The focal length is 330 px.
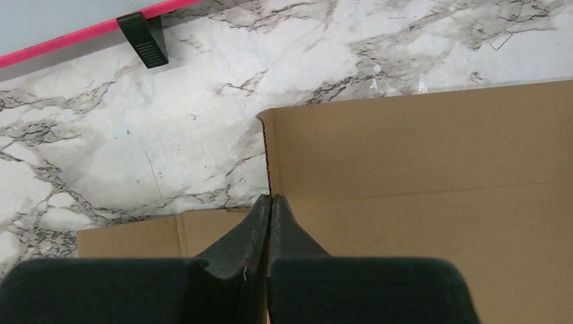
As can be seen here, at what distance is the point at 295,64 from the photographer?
0.194 meters

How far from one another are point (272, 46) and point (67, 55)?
12.9 centimetres

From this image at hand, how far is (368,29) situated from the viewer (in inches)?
7.45

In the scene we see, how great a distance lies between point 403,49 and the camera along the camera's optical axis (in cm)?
18.9

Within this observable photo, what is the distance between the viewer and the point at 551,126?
0.186 metres

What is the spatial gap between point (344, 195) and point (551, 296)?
0.466ft

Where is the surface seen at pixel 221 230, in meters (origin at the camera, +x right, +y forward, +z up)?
(-0.041, 0.205, -0.043)

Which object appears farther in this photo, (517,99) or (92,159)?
(92,159)

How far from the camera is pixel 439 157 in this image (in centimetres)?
19.1

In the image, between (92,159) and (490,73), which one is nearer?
(490,73)

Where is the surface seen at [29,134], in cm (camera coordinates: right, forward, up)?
(-16.7, 21.0, 1.8)

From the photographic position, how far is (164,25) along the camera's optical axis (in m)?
0.196

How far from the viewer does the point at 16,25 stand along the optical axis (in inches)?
6.52

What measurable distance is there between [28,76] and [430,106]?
0.249m

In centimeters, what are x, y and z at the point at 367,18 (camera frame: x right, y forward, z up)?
(4.8, 18.9, 8.4)

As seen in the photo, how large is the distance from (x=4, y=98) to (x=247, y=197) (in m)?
0.169

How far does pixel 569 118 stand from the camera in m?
0.185

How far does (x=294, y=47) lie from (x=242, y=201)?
100 mm

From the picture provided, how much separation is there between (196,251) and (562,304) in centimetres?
22.8

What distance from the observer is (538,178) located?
0.190 meters
